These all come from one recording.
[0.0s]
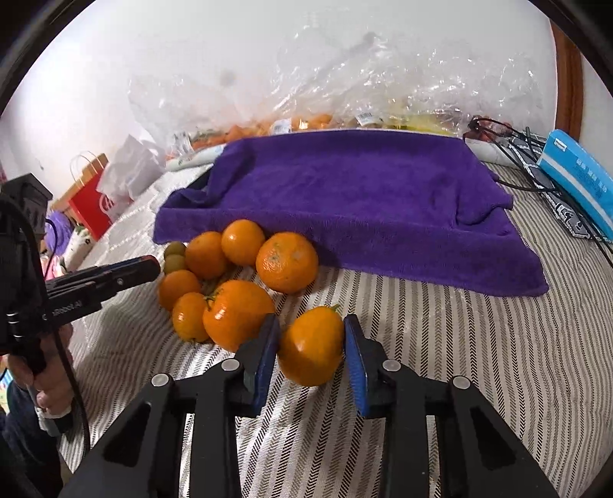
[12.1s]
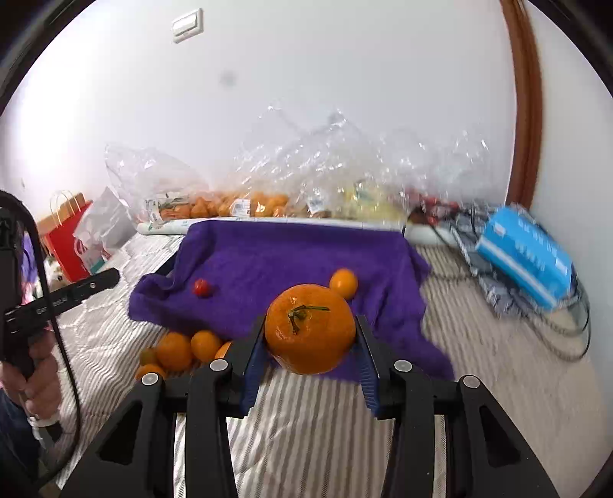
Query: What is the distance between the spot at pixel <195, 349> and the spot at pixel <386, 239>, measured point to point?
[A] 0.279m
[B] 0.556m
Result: A
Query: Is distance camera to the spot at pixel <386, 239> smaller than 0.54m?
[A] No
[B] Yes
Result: B
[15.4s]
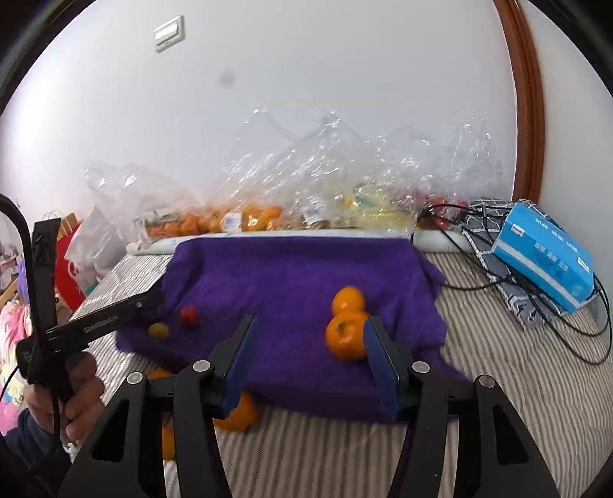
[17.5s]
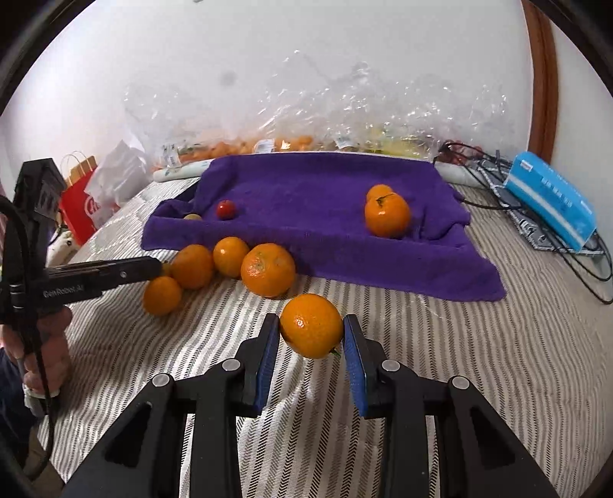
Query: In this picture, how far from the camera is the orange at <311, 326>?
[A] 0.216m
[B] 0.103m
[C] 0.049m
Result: B
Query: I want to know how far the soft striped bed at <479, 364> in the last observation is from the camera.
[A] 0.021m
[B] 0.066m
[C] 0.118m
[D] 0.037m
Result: C
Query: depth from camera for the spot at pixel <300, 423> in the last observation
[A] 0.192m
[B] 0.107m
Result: B
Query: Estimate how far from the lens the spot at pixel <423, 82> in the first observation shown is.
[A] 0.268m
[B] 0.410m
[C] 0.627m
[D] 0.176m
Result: A
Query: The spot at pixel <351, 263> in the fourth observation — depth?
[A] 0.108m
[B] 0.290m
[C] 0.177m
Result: C
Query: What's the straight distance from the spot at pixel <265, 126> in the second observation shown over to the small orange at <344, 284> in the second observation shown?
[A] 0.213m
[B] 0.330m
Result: B
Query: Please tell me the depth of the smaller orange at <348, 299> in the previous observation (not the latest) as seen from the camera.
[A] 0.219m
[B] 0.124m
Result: A
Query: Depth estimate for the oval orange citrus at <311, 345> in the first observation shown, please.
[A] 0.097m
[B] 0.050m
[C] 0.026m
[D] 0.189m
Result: A
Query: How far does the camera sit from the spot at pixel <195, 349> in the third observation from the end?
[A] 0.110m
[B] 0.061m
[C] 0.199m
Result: C
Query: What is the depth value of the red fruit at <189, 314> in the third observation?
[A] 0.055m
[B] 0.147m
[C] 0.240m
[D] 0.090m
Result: C
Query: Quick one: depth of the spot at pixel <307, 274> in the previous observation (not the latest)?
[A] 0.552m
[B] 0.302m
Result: B
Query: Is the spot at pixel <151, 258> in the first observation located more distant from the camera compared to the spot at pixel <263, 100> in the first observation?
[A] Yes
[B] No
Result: B
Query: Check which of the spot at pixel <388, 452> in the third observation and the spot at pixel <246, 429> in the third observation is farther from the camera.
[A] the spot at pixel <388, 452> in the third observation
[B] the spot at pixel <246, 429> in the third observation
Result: B
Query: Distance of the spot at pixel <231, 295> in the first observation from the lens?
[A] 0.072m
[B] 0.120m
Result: B
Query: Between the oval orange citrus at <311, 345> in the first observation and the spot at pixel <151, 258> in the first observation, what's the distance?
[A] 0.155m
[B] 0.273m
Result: A
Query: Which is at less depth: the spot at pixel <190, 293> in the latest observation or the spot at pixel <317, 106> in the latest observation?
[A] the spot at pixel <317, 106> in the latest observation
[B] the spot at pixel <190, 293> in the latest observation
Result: B
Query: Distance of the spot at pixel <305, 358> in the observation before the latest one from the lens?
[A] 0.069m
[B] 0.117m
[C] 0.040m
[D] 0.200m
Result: D
